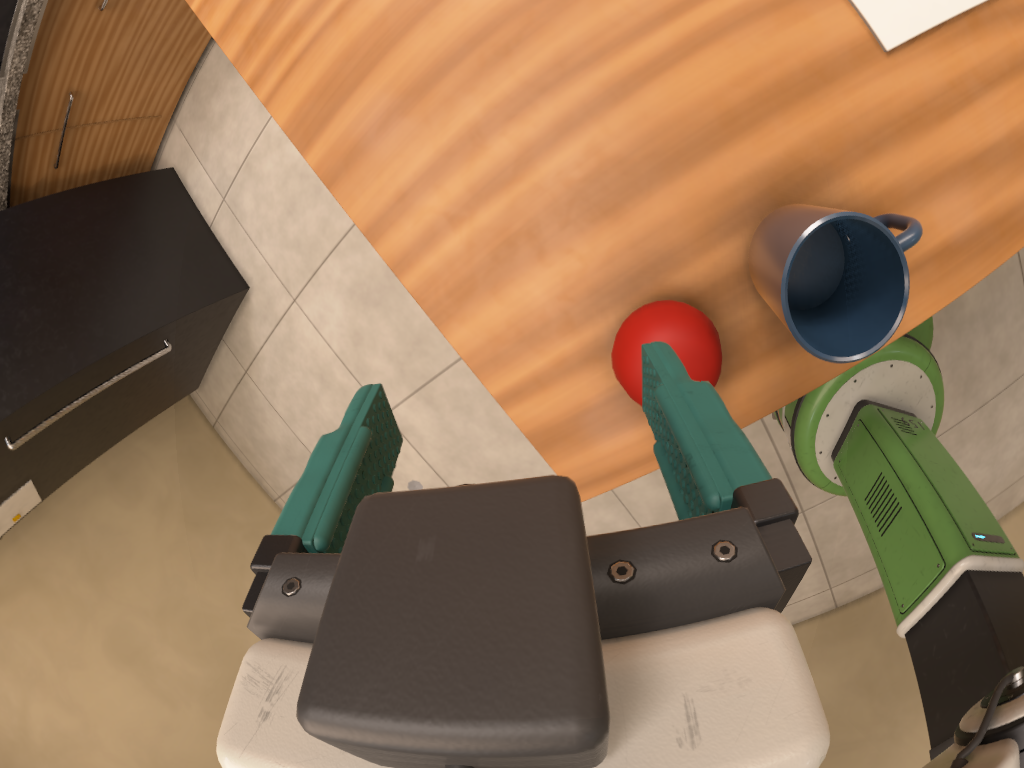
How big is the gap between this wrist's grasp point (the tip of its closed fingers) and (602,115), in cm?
23.5

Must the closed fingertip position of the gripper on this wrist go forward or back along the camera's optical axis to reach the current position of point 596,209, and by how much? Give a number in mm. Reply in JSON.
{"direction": "forward", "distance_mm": 142}

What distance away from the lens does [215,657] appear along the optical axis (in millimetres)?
1542

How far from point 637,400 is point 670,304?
72 mm

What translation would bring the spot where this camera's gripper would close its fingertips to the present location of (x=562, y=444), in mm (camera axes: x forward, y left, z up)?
(245, -47, -53)

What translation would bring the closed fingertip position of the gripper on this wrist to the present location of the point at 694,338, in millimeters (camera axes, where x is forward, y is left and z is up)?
(108, -120, 34)

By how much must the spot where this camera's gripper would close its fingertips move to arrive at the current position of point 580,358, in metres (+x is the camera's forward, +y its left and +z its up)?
(0.201, -0.057, 0.026)

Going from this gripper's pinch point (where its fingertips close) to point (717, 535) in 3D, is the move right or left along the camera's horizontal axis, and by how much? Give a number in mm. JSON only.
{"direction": "right", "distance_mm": 34}

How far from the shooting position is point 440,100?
290 mm

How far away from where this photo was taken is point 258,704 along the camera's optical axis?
4.7 cm

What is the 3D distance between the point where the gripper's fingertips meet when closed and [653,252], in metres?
0.21

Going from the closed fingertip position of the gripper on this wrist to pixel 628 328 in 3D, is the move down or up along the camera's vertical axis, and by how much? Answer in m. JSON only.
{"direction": "up", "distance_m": 0.043}

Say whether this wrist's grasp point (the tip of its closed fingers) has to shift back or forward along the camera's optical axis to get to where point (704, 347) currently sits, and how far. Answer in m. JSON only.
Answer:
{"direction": "forward", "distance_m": 0.109}

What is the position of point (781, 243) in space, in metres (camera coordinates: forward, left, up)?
(0.207, -0.157, 0.082)

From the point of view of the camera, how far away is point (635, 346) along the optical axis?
0.28m

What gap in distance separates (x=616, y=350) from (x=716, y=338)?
0.240 ft

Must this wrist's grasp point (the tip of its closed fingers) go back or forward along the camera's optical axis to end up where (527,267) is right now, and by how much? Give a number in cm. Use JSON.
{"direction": "forward", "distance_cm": 17.8}

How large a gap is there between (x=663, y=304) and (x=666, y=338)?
0.03 m

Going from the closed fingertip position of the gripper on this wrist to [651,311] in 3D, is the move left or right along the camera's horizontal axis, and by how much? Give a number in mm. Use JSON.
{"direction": "right", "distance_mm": 96}

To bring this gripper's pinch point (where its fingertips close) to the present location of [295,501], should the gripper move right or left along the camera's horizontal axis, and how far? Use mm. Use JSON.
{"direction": "left", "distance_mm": 60}
